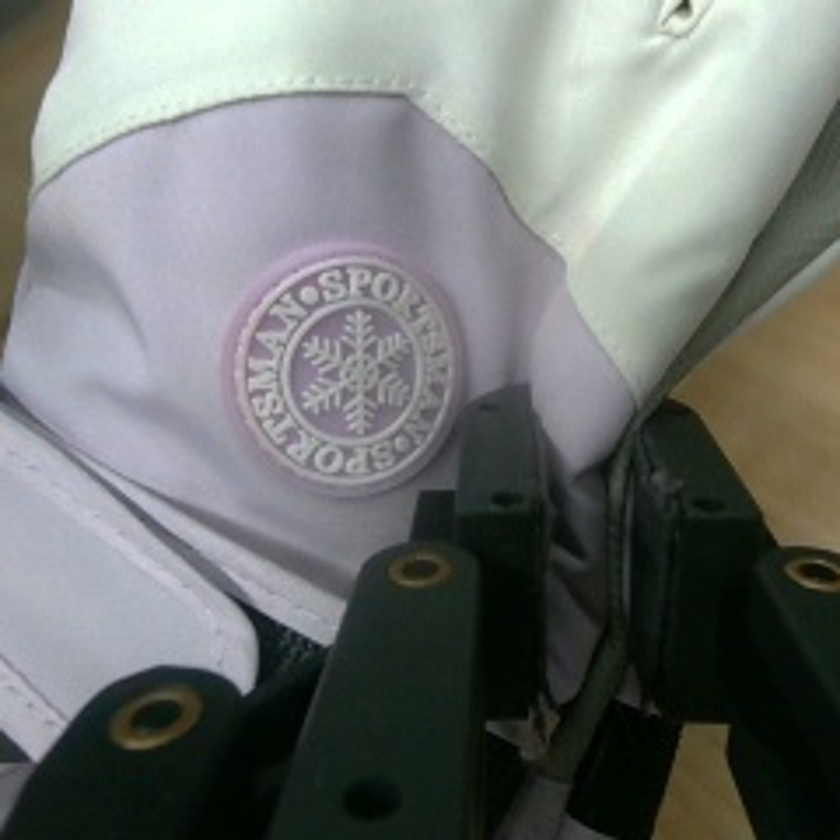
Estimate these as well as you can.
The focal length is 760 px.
Could you estimate how far the raised rubbery round badge seen at (348, 365) is from the camera in metres? Roughly is fine.
Answer: about 0.09 meters
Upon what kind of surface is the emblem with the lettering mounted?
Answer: The emblem is mounted on a pale purple fabric surface.
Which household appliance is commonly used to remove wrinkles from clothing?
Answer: A clothes iron
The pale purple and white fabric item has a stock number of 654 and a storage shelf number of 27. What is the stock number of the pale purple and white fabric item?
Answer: Stock number 654
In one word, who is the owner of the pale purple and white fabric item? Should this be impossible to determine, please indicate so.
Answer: Unknown
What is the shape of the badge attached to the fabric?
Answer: The badge is circular.
How wide does the raised rubbery round badge seen at (348, 365) measure in metres? Roughly is fine.
Answer: about 0.03 meters
